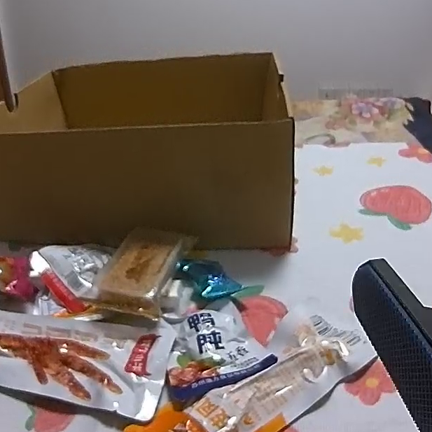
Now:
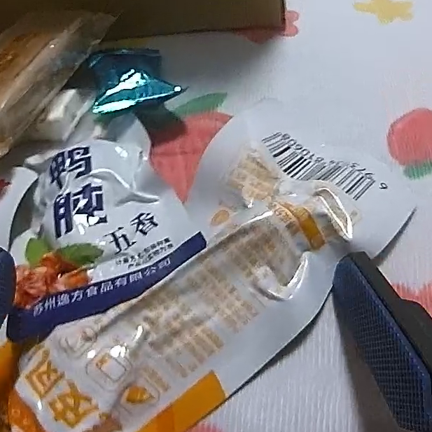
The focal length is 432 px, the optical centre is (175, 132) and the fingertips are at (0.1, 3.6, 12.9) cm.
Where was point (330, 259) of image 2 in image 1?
[336, 369]
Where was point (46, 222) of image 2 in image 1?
[192, 347]
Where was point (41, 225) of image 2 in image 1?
[187, 348]
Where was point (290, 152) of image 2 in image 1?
[321, 324]
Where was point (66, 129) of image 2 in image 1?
[180, 302]
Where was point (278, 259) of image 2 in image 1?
[314, 366]
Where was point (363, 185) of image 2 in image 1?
[355, 340]
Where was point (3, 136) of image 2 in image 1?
[158, 305]
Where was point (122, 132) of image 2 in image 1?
[222, 307]
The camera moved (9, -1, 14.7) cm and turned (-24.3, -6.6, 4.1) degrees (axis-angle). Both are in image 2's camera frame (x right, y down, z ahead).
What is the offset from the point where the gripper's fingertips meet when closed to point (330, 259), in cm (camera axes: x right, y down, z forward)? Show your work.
In image 1: (336, 369)
Lens distortion: too large to triangulate
Depth ≈ 11.2 cm
Right of the camera ≈ 4.4 cm
Down from the camera ≈ 3.6 cm
From the fingertips = (right, down, depth) - fingertips = (4.4, 3.6, 11.2) - (0.1, 3.6, 12.9) = (4.3, 0.0, -1.7) cm
Would closing now pinch that exact spot? maybe
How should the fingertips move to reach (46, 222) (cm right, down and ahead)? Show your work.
In image 1: (192, 347)
Lens distortion: noticeable, but triangulation still works here
With the camera's turn undone = (192, 347) rotated by (24.3, 6.6, -4.1) degrees = (246, 146)
Disparity in x = 246 - 46 = 200 px
Pixels from centre = 246 - 175 = 71 px
Depth = (focal length * move right - pixels from centre * move ahead) / disparity = (432 * 9 - 71 * 14.7) / 200 = (3888 - 1043.7) / 200 = 2844.3 / 200 = 14.2 cm
Right of the camera ≈ -4.4 cm
Down from the camera ≈ 3.1 cm
From the fingertips = (right, down, depth) - fingertips = (-4.4, 3.1, 14.2) - (0.1, 3.6, 12.9) = (-4.5, -0.5, 1.3) cm
Would closing now pinch that exact spot? maybe
